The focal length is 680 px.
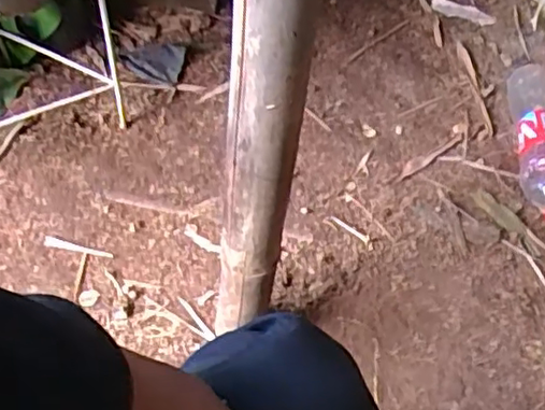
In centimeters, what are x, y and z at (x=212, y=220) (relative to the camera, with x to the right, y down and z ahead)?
(-9.2, 2.3, 105.7)

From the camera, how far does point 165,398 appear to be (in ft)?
1.22

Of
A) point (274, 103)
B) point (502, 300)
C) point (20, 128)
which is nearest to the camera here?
point (274, 103)

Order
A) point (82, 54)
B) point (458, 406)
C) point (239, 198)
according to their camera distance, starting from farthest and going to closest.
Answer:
point (82, 54), point (458, 406), point (239, 198)

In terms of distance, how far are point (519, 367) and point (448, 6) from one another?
0.81m

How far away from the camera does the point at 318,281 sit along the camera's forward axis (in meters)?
1.00

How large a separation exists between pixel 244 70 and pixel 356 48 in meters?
0.84

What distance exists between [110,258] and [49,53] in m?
0.39

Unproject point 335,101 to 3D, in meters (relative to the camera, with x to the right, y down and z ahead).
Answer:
(0.117, -0.189, 1.255)

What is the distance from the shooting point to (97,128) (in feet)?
3.82

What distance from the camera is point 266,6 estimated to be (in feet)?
1.59

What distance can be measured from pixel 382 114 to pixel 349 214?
9.46 inches

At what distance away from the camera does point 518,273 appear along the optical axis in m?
1.03

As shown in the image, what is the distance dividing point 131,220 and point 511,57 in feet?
2.64

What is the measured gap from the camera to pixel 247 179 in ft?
2.06

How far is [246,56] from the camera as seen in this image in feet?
1.71

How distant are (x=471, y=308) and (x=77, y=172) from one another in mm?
638

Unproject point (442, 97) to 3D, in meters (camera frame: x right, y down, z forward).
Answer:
(0.324, -0.205, 1.294)

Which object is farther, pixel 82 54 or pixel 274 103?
pixel 82 54

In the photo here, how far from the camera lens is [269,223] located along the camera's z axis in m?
0.68

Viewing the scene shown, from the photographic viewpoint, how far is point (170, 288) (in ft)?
3.20

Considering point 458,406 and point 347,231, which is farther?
point 347,231

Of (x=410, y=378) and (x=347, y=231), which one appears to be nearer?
(x=410, y=378)
